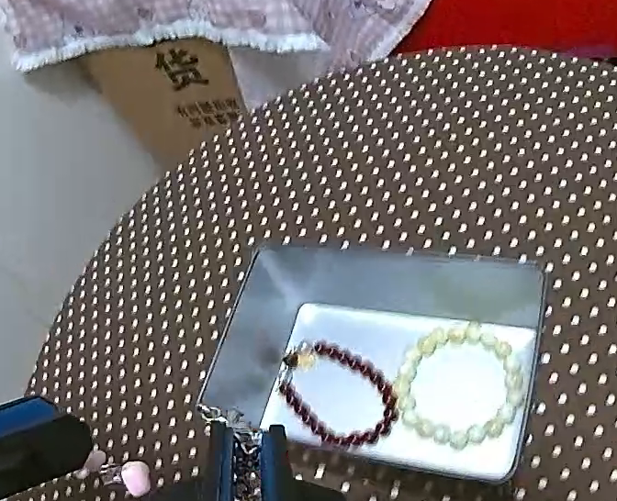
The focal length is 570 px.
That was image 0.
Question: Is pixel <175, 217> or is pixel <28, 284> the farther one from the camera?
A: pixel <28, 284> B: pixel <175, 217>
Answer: A

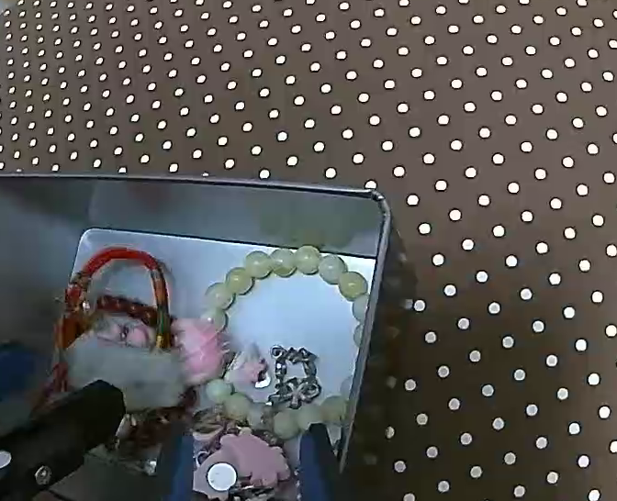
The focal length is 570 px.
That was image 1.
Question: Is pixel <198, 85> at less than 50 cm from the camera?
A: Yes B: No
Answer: A

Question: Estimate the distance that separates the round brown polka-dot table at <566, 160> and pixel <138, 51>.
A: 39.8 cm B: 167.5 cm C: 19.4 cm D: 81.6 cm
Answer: C

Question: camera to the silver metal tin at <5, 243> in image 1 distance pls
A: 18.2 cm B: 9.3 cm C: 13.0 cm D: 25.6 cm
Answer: A

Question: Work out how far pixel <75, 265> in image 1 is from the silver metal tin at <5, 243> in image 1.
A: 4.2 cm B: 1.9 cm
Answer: A

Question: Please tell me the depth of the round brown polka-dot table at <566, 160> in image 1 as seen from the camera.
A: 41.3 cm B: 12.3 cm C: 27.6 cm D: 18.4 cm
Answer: D

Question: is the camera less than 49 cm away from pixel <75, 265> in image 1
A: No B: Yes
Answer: B

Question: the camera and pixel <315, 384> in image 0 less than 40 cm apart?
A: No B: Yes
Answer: B

